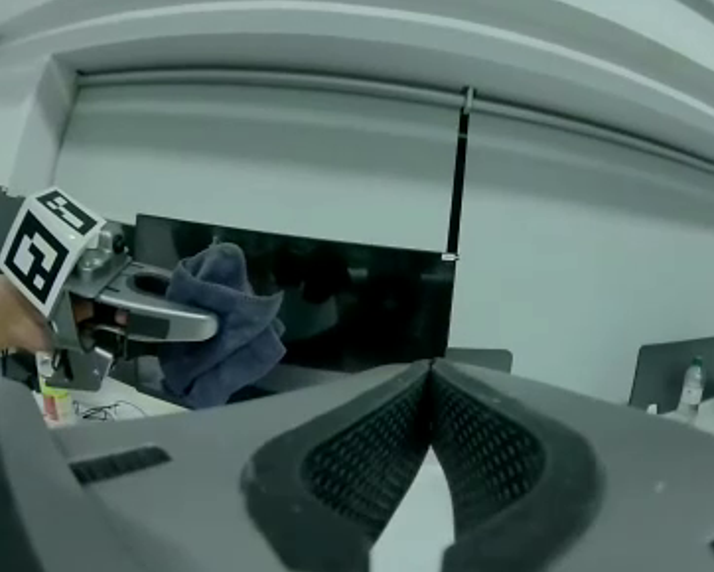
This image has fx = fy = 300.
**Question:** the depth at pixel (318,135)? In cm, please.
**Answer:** 90.8

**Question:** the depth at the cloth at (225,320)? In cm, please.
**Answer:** 27.4

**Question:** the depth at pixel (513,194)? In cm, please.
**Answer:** 84.4

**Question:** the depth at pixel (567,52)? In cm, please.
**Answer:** 59.6

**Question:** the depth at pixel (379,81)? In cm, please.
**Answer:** 83.1

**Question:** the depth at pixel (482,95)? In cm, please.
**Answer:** 79.5

